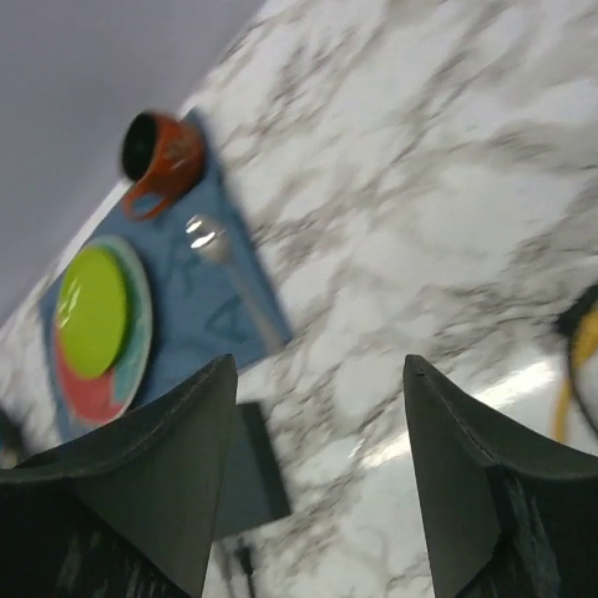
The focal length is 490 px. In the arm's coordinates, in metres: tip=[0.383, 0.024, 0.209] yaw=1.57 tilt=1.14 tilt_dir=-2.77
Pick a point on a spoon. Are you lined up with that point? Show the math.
Spoon: at (206, 233)
Spot straight below the gripper: (523, 366)
Error right in the image ≈ -0.282 m
Error up in the image ≈ 0.129 m
Image right, in the arm's axes = (cos(yaw), sin(yaw)) = (cos(1.57), sin(1.57)) = (0.001, 1.000)
Image up, in the arm's axes = (-sin(yaw), cos(yaw)) = (-1.000, 0.001)
Move = error right · image right + error up · image up = -0.282 · (0.001, 1.000) + 0.129 · (-1.000, 0.001) = (-0.129, -0.282) m
Target = tip + move = (0.383, 0.024) + (-0.129, -0.282) = (0.254, -0.258) m
Length of the move = √((-0.129)² + (-0.282)²) = 0.310 m
Lined up (within 0.02 m)? 0.310 ≥ 0.02, so no
